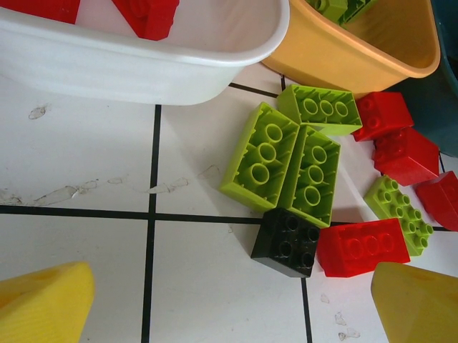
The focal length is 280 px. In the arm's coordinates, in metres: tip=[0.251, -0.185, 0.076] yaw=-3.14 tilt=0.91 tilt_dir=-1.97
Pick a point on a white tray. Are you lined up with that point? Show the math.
White tray: at (218, 37)
Spot straight below the gripper: (173, 276)
Error right in the picture ≈ 0.017 m
Error up in the picture ≈ 0.162 m
Picture right, in the arm's axes = (cos(yaw), sin(yaw)) = (cos(-3.14), sin(-3.14)) = (-1.000, -0.002)
Picture up, in the arm's axes = (-sin(yaw), cos(yaw)) = (0.002, -1.000)
Move = error right · picture right + error up · picture up = 0.017 · (-1.000, -0.002) + 0.162 · (0.002, -1.000) = (-0.017, -0.162) m
Target = tip + move = (0.251, -0.185) + (-0.017, -0.162) = (0.234, -0.347) m
Length of the move = √((-0.017)² + (-0.162)²) = 0.163 m
Lined up (within 0.02 m)? 0.163 ≥ 0.02, so no
